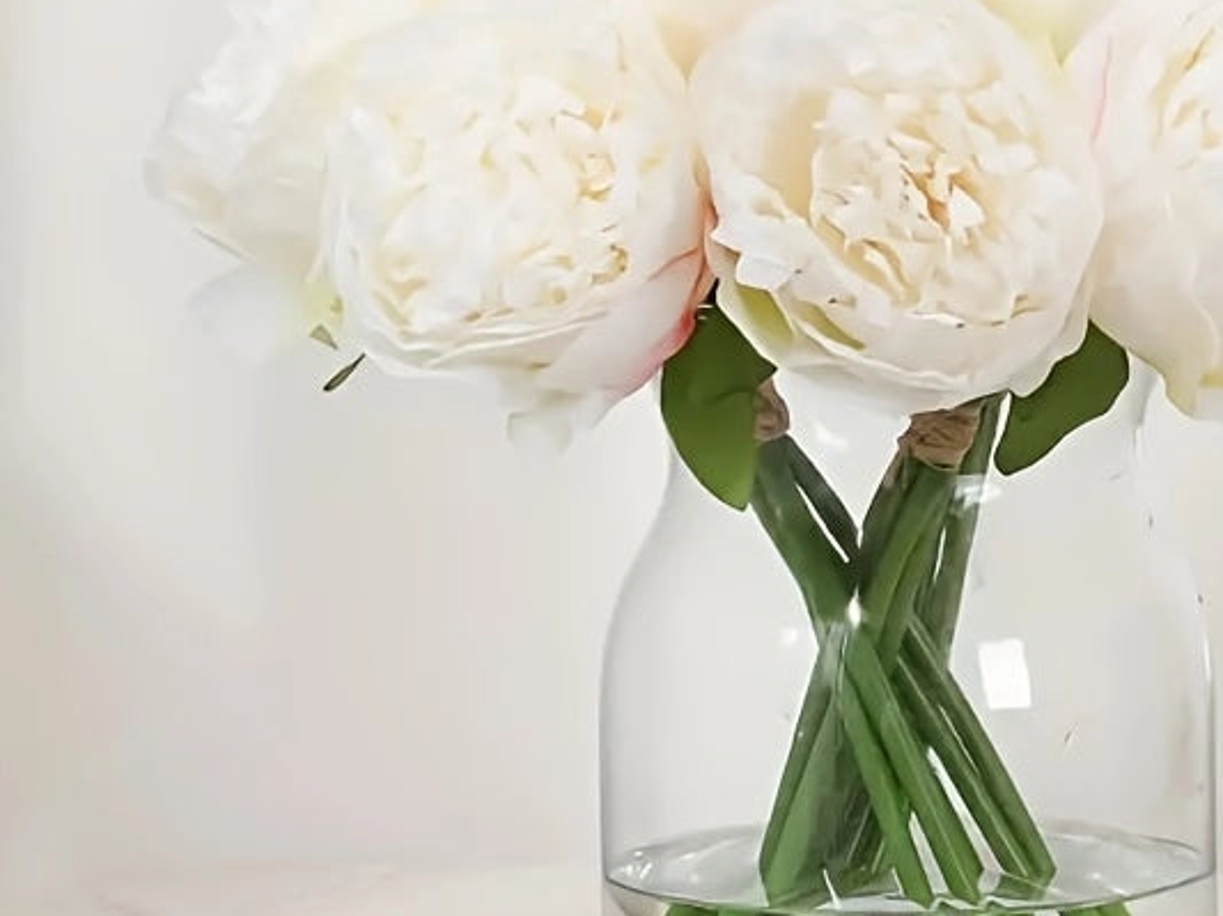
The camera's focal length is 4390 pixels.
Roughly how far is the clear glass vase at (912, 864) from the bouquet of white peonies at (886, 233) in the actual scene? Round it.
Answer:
Approx. 14 centimetres.
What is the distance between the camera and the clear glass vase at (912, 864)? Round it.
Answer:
Approx. 87 centimetres.
